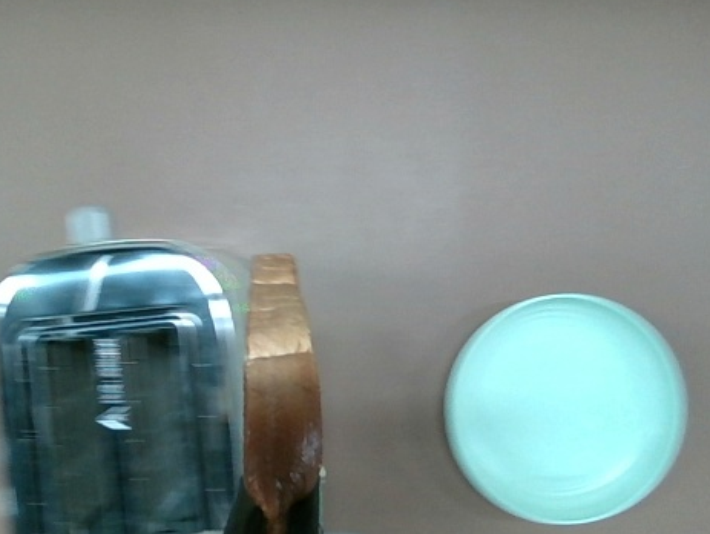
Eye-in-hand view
### distance camera the toaster at (112, 416)
(A) 13.9 in
(B) 8.1 in
(C) 4.8 in
(D) 23.7 in
A

### Is the pale mint-green plate at (565, 405) less than 10 in away from where the picture was taken?
(A) No
(B) Yes
A

### How much more distant from the viewpoint is the surface at (454, 97) than the surface at (166, 531)?
(A) 3.1 in
(B) 10.9 in
(C) 7.2 in
(D) 4.7 in
C

### Depth estimate for the surface at (167, 405), please.
(A) 25.0 in
(B) 15.3 in
(C) 40.7 in
B

### the camera and the surface at (649, 341) less than 15 in apart?
(A) No
(B) Yes
A

